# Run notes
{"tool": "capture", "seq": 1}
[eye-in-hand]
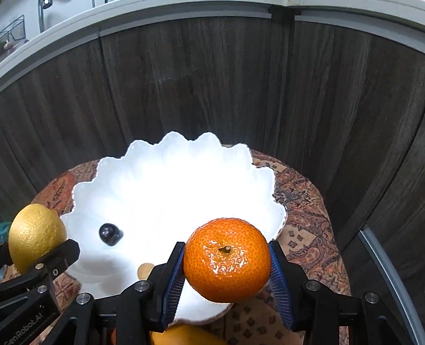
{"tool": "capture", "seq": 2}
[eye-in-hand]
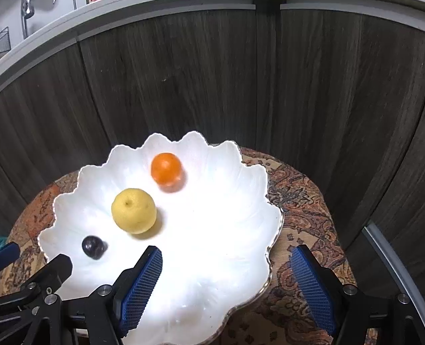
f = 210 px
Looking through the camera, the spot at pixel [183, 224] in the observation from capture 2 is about 26 cm away.
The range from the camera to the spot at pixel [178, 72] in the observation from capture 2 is 43 cm.
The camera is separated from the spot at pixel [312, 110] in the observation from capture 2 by 37 cm.
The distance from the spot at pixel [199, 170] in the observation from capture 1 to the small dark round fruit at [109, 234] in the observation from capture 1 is 16 cm.
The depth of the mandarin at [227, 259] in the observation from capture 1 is 9 cm.
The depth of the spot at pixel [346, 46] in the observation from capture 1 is 25 cm.
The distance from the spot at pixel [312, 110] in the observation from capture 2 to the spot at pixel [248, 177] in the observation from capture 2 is 25 cm.
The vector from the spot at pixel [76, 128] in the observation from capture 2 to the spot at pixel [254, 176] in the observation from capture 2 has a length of 45 cm.
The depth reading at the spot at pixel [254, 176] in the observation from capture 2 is 23 cm.
